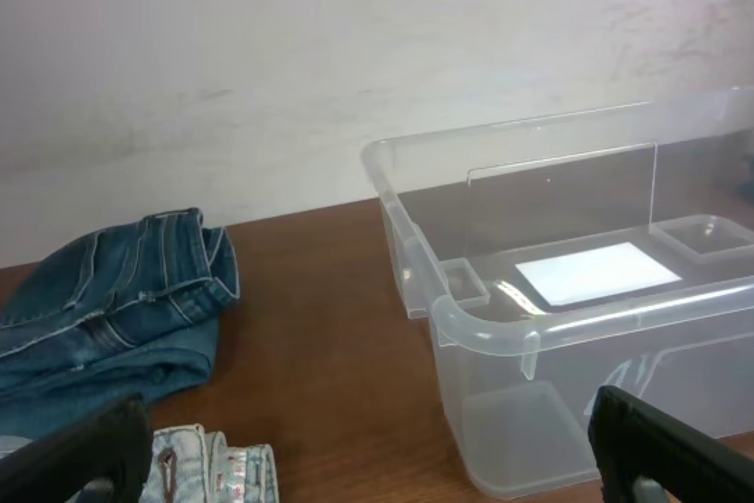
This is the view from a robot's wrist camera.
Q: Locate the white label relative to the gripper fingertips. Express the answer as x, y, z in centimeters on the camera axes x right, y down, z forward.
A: (21.7, -1.6, 32.5)
